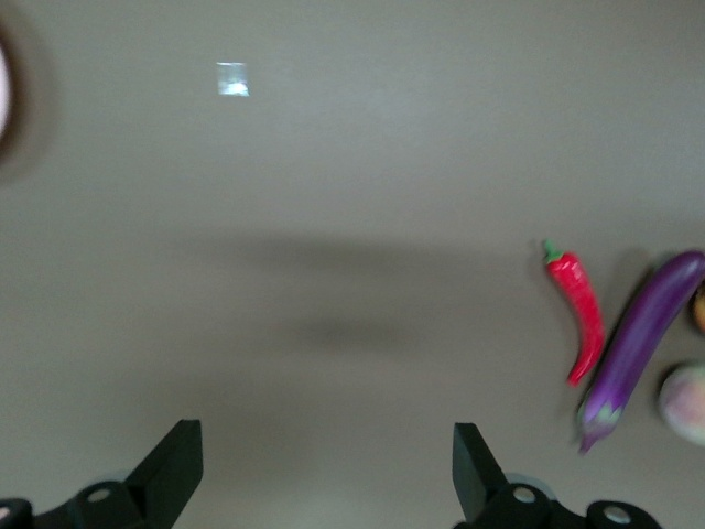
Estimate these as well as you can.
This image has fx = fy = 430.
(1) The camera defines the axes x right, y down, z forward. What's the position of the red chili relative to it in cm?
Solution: (21.7, 0.1, 43.7)
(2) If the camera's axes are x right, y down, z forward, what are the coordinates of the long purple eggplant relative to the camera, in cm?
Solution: (31.6, 1.7, 42.3)
